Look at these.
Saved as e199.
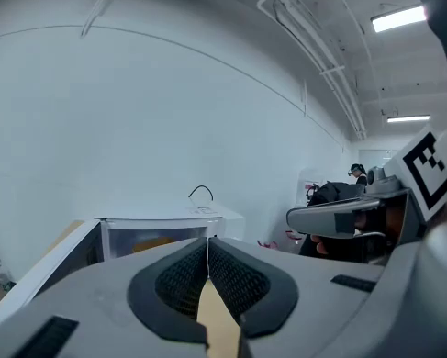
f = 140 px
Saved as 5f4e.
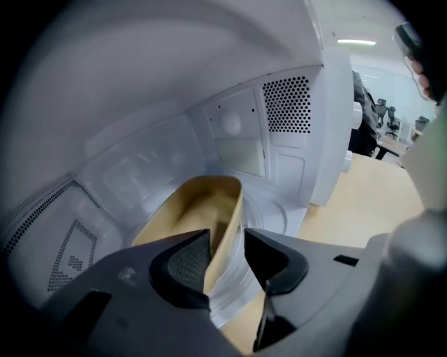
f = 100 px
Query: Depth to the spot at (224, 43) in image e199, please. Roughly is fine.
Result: 977 mm
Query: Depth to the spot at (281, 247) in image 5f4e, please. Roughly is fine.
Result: 53 mm
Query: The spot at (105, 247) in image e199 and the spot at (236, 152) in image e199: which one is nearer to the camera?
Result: the spot at (105, 247) in image e199
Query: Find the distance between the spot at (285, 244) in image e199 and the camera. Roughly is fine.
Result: 1677 mm
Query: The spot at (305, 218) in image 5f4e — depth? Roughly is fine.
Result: 169 mm
